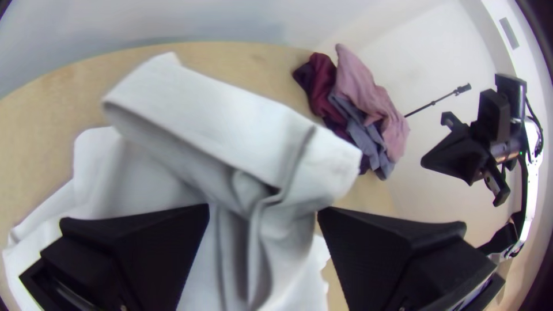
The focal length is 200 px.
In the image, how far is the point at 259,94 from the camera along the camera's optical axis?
0.932 feet

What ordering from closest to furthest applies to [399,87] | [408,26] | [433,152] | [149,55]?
[433,152]
[149,55]
[408,26]
[399,87]

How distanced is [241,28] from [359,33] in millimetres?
866

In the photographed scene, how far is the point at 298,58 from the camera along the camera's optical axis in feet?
1.406

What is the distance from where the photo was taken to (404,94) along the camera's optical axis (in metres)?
1.327

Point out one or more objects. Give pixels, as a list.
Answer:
- raised band (207, 109)

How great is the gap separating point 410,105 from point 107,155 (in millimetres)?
1881

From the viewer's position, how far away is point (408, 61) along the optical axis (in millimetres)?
1169

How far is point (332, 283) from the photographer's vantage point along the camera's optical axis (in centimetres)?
24.8

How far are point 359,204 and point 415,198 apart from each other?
1.359 meters

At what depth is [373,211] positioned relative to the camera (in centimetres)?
41.9

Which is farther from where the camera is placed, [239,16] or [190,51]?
[239,16]

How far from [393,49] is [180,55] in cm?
172.1

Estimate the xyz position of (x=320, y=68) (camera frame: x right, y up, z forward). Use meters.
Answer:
(0.113, 0.178, 0.348)

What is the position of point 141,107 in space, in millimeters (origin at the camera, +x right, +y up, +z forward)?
(-52, 22, 72)

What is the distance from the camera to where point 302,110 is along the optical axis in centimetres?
34.4

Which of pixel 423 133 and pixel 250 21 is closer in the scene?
pixel 250 21

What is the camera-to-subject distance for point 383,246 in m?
0.048
